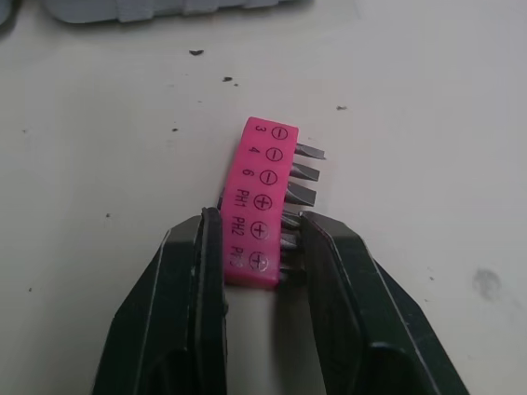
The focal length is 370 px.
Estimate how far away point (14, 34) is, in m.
0.14
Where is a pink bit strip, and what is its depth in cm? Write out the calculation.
Position in the image: (259, 171)
Edge pixels: (223, 198), (283, 206)
Size in the image = √((283 − 223)² + (206 − 198)²) = 61 px
Actual size ≈ 1.6 cm
Distance from the camera = focal length × actual size ÷ size in the image = 370 × 1.6 ÷ 61 = 9.7 cm
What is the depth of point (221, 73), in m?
0.14
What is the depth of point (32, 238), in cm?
9.8
